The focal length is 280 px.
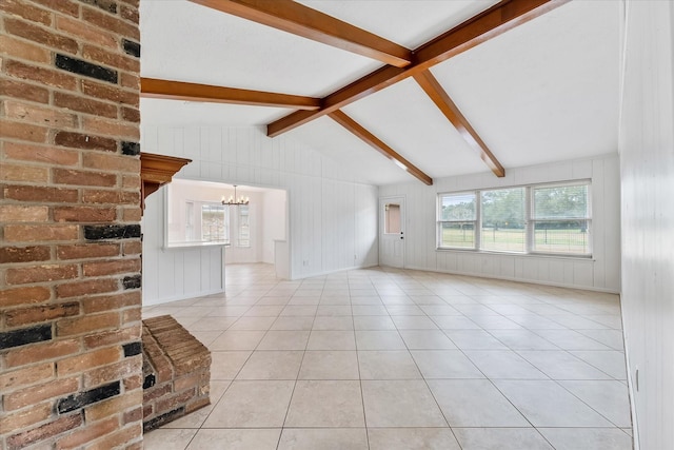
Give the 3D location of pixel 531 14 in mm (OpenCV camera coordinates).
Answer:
(1686, -1828, 2391)

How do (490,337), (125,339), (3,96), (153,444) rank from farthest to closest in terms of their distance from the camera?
1. (490,337)
2. (153,444)
3. (125,339)
4. (3,96)

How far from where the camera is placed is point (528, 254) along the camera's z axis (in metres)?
5.54

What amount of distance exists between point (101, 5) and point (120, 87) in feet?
0.99

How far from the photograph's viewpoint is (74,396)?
1003mm

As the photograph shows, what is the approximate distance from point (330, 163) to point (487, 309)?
15.3ft

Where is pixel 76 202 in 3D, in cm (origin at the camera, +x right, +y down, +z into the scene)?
(-96, -8, 101)

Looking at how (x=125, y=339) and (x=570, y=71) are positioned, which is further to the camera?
(x=570, y=71)

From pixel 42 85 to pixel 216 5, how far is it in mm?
1583

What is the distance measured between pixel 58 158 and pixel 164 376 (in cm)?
137

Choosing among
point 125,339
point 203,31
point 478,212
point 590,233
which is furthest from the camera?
point 478,212

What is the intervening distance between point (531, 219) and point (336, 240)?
4218mm

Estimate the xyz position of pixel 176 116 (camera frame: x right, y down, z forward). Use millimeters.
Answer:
(-2384, -1610, 4090)

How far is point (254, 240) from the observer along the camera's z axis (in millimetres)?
9086

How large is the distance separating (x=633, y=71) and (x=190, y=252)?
17.2 feet

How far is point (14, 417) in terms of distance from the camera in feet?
2.94

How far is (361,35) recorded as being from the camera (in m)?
2.68

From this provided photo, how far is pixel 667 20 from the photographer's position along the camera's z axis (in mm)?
601

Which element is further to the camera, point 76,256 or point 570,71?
point 570,71

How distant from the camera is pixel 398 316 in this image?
3598 mm

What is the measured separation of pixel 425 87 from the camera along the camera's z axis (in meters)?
3.59

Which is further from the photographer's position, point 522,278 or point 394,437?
point 522,278

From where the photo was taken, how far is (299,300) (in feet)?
14.4
